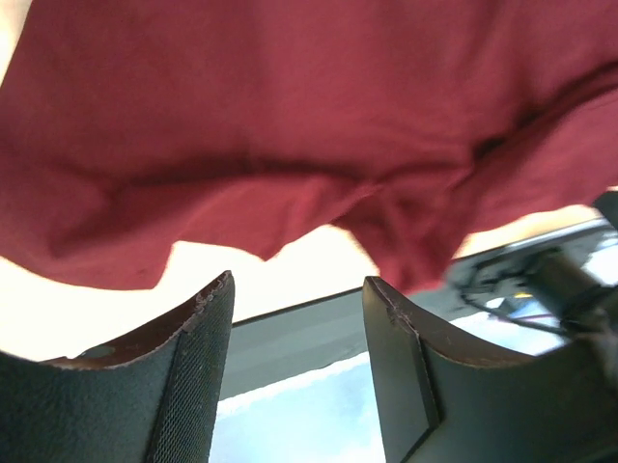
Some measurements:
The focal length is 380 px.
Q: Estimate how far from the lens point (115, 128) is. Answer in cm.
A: 18.6 centimeters.
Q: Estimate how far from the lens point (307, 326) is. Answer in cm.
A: 35.4 centimeters.
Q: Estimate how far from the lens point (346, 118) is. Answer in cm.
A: 23.1 centimeters.
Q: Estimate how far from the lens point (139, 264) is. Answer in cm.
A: 23.8 centimeters.
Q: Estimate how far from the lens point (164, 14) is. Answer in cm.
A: 16.4 centimeters.
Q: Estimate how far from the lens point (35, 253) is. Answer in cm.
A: 21.0 centimeters.
